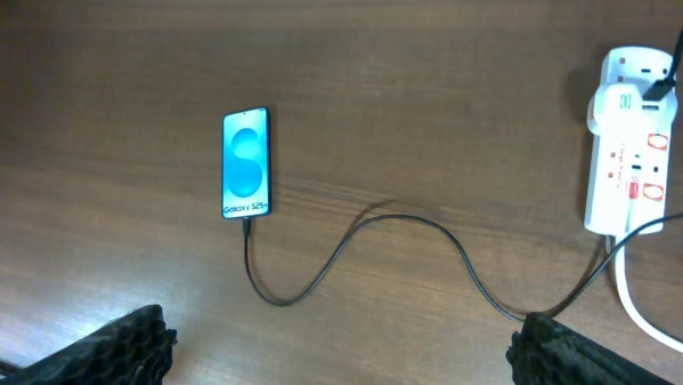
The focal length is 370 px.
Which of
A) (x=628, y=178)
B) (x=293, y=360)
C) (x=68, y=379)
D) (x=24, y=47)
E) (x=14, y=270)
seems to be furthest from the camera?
(x=24, y=47)

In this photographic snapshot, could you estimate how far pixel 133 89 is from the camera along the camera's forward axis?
24.97 inches

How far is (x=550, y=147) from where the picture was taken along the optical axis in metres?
0.431

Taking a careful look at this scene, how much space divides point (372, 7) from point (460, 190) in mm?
297

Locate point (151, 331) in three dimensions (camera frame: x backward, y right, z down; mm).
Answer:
(-88, -45, 33)

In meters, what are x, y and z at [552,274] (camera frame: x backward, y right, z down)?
(-0.404, 0.233, 0.091)

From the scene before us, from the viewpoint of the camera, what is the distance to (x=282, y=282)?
48.9 cm

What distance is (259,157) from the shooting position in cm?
52.7

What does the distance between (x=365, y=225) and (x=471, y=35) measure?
0.942 ft

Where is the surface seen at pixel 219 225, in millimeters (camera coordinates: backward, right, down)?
(-533, -175, 47)

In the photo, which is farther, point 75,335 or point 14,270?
point 14,270

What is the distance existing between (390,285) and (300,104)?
11.06 inches

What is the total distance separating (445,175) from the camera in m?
0.458

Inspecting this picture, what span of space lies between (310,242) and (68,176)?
0.461m

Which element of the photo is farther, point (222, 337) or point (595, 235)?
point (222, 337)

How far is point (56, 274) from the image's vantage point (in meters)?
0.599

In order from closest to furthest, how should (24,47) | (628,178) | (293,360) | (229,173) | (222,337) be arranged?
(628,178) → (293,360) → (222,337) → (229,173) → (24,47)

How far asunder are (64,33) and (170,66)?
28.4 centimetres

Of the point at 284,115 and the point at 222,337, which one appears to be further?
the point at 284,115

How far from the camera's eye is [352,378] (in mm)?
441

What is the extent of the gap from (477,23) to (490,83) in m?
0.090

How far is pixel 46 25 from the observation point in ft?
2.419

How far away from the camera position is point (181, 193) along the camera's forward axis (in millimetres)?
562
